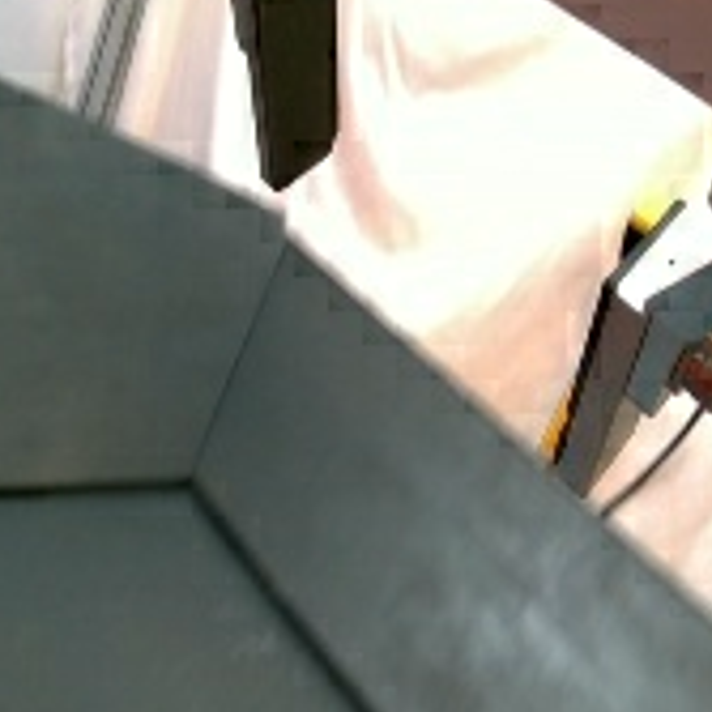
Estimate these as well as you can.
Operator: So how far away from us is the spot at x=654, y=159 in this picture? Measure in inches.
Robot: 23.8
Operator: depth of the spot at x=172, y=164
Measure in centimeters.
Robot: 56.8
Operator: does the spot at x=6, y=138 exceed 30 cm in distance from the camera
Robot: Yes
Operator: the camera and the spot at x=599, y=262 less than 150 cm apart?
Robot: Yes
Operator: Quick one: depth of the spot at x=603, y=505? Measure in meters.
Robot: 0.587
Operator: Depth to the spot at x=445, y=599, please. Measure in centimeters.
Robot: 46.6
